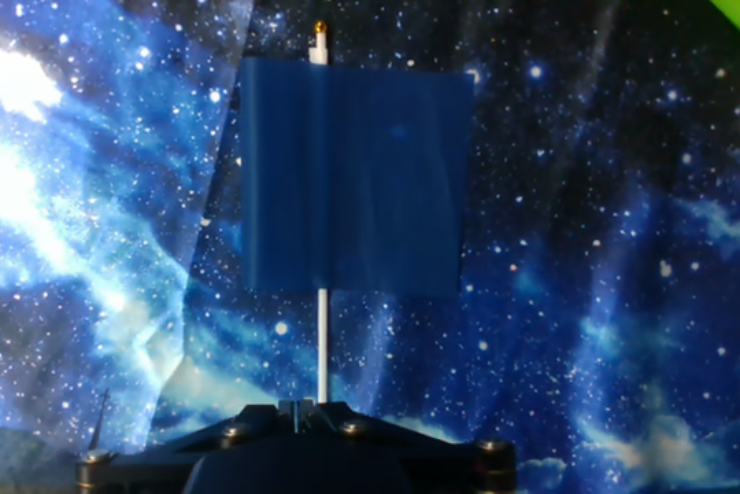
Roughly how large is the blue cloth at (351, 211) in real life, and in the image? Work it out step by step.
Actual size ≈ 13.6 cm
Opposite edges: (348, 289), (357, 69)
Apparent size = sqrt((357 - 348)^2 + (289 - 69)^2) = 220 px
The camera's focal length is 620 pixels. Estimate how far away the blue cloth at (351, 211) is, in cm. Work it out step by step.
Depth = focal length * actual size / apparent size = 620 * 13.6 / 220 = 38.3 cm
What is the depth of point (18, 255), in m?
0.406
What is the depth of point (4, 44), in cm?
39.2
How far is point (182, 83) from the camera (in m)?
0.388
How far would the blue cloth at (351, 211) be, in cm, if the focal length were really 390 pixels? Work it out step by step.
Depth = focal length * actual size / apparent size = 390 * 13.6 / 220 = 24.1 cm
